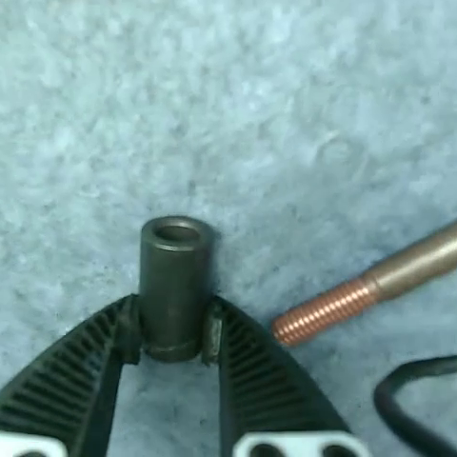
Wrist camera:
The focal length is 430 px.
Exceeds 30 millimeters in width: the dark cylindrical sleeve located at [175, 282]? No
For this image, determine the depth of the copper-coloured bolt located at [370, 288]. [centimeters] It's roughly 11 centimeters from the lens.
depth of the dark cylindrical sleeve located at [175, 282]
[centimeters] Close to 10 centimeters.
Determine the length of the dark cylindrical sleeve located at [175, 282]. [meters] It's 0.04 meters long.
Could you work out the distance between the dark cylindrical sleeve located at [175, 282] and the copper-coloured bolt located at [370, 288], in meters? About 0.05 meters, straight-line.
